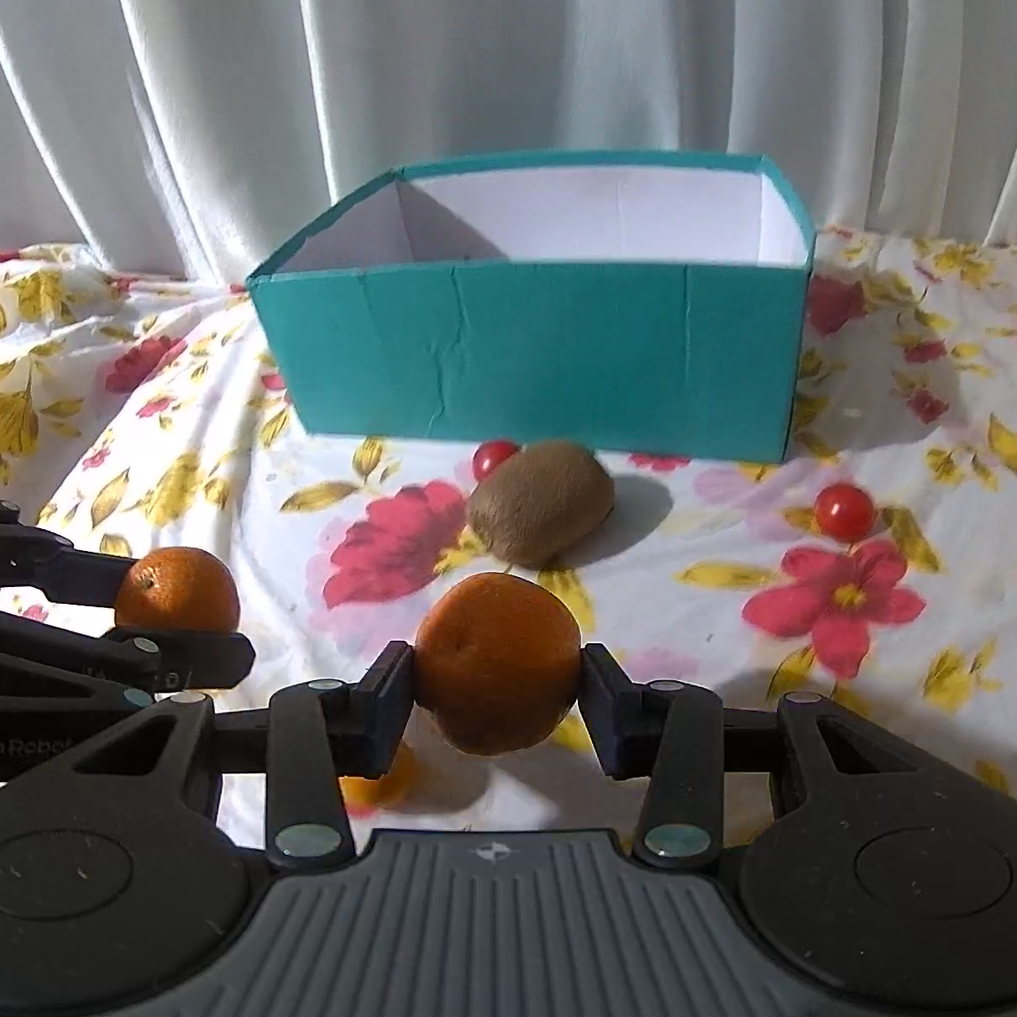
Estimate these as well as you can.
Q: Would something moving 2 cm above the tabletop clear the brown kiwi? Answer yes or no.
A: no
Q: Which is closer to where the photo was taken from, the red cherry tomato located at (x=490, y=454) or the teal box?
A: teal box
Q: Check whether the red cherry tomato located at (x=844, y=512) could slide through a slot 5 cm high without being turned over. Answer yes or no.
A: yes
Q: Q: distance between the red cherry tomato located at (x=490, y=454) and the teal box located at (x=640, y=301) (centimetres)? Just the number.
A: 10.3
